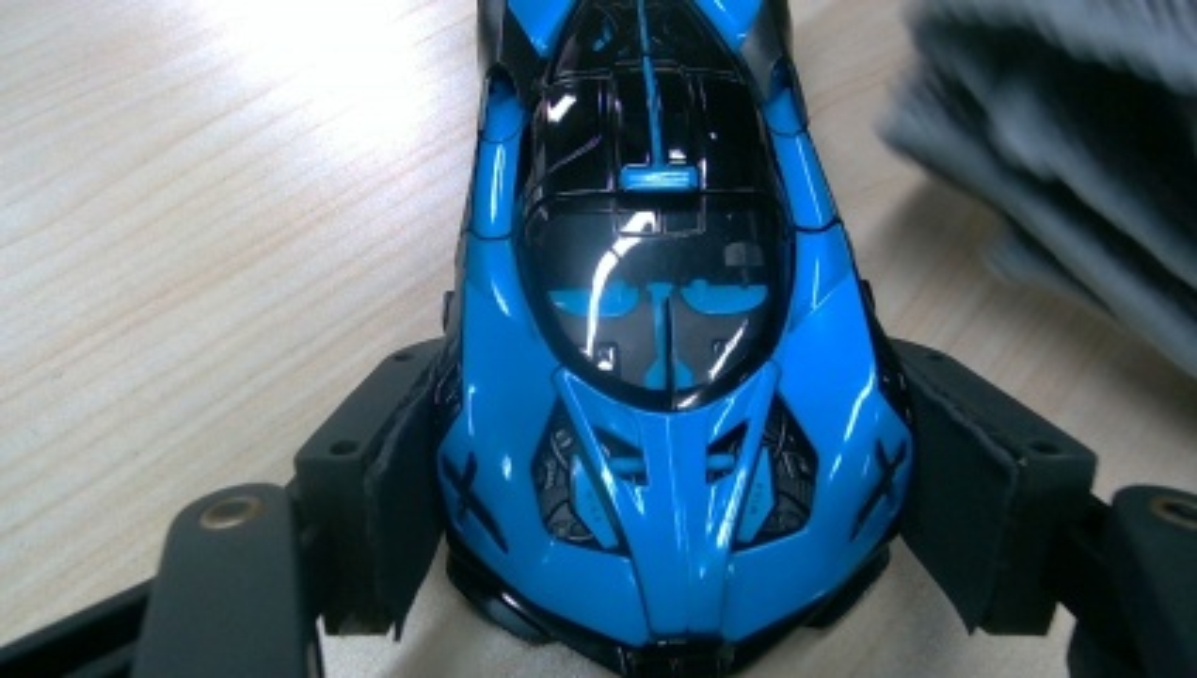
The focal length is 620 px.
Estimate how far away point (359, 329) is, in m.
0.119
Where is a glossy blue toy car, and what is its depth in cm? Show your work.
Position in the image: (676, 453)
Edge pixels: (447, 337), (885, 337)
Size in pixels = 885 - 447 = 438 px
Physical size ≈ 5.6 cm
Distance from the camera = focal length · physical size / size in pixels = 620 · 5.6 / 438 = 7.9 cm
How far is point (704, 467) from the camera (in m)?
0.072
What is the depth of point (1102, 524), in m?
0.061
